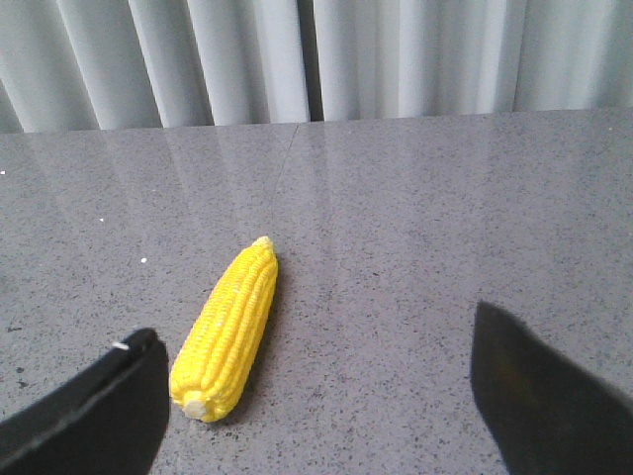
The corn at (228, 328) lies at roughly 13.2 in from the camera.
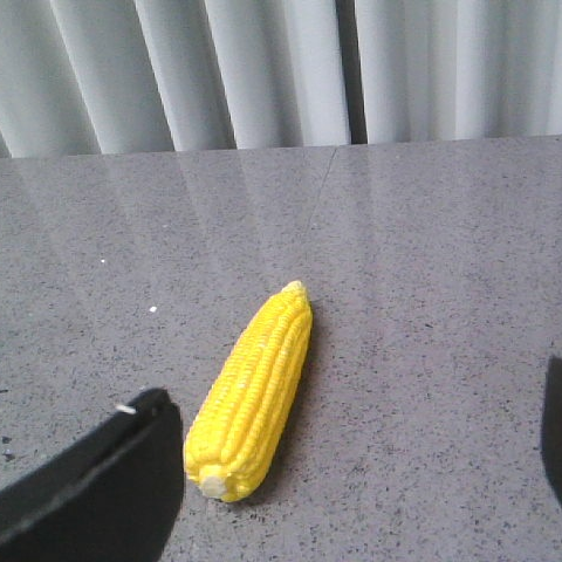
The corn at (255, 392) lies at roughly 13.1 in from the camera.
